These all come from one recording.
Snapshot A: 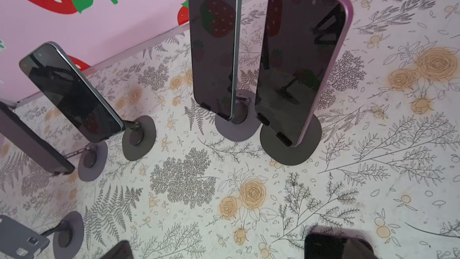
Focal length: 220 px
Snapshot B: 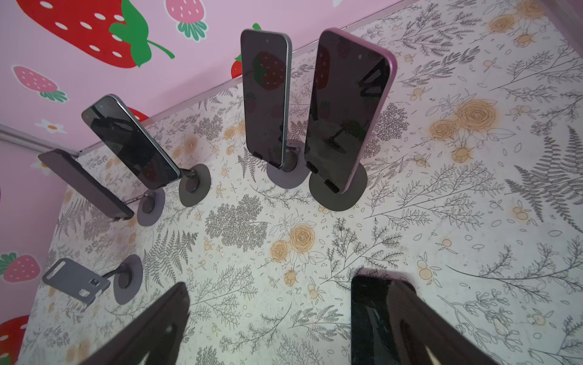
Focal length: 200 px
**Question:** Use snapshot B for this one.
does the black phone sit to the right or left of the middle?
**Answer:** Left.

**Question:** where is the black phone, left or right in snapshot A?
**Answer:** Left.

